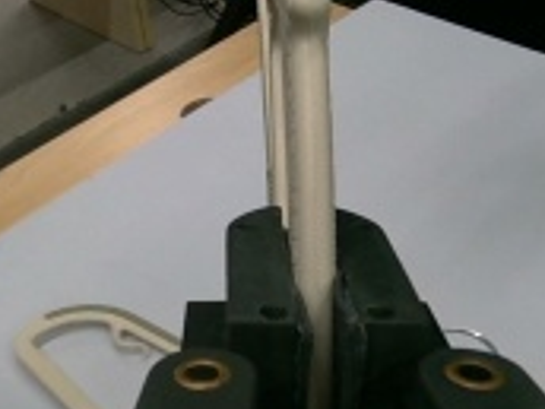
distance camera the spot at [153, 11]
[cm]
About 189.4 cm.
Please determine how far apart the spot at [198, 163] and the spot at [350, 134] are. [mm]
About 132 mm.
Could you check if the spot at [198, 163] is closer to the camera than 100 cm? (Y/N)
Y.
